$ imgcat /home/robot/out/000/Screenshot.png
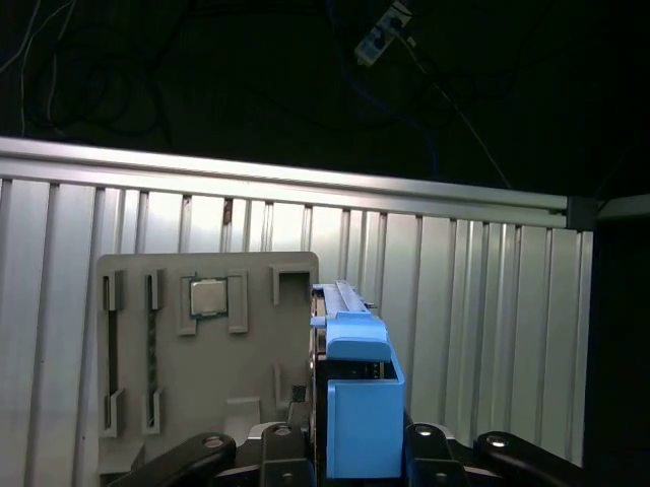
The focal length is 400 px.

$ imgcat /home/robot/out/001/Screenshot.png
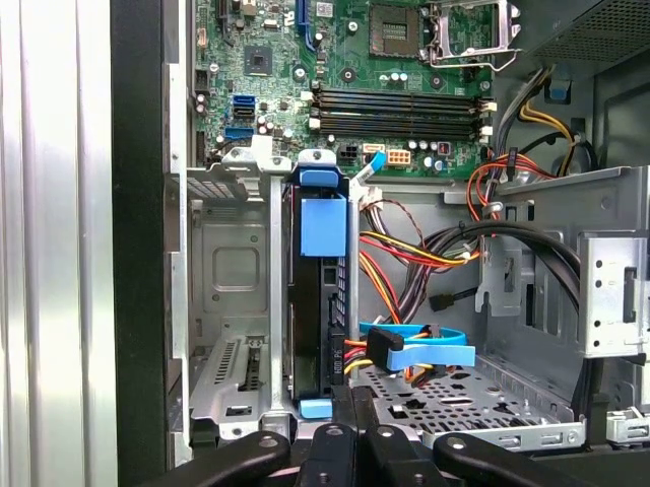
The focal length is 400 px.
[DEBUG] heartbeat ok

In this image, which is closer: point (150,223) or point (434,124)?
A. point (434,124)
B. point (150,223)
B
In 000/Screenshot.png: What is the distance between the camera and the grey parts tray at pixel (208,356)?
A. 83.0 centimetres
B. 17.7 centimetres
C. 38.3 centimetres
C
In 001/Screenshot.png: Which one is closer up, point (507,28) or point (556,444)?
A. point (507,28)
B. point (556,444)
B
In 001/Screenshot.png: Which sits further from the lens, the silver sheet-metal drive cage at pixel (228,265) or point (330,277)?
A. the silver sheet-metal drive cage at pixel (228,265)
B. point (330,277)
A
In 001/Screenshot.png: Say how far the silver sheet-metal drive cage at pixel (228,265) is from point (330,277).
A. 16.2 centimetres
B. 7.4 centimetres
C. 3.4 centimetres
A
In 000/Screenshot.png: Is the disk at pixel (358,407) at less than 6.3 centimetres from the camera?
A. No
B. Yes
A
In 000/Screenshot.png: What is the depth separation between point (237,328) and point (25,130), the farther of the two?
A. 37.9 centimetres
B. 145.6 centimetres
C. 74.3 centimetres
C
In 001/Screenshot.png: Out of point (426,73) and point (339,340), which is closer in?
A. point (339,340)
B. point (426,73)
A
